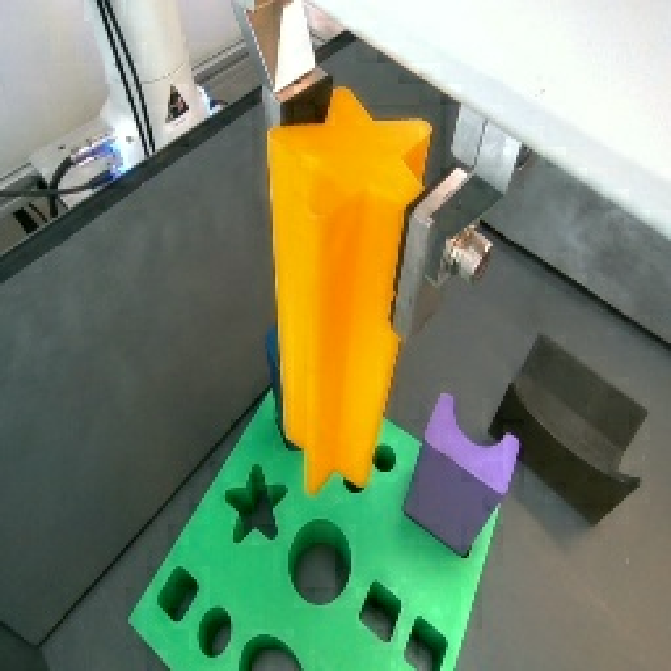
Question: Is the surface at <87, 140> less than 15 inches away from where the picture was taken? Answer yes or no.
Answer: no

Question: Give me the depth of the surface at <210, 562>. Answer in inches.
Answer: approx. 13.5 inches

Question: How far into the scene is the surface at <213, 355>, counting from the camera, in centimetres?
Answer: approx. 43.6 centimetres

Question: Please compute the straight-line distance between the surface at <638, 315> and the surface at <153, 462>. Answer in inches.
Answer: approx. 23.0 inches

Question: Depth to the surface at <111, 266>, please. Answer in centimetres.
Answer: approx. 37.8 centimetres

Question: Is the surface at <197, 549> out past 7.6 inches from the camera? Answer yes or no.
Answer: yes

